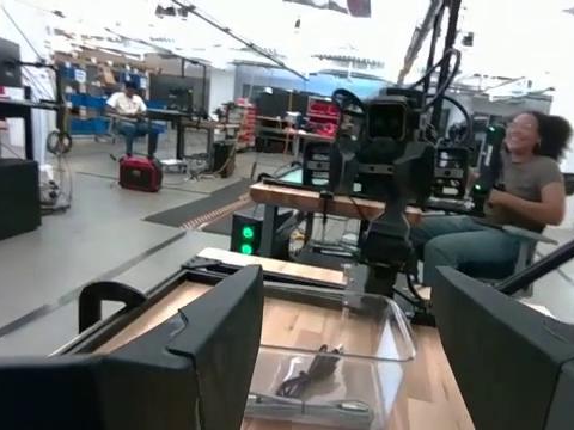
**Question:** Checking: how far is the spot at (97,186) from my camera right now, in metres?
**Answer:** Approximately 4.921 metres.

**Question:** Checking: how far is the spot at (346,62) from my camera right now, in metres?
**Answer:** Approximately 5.196 metres.

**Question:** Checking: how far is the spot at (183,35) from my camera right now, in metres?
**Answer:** Approximately 5.467 metres.

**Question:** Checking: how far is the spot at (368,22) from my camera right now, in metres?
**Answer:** Approximately 5.013 metres.

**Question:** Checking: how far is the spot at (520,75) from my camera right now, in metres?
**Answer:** Approximately 4.504 metres.

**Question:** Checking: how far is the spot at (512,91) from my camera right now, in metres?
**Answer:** Approximately 4.597 metres.

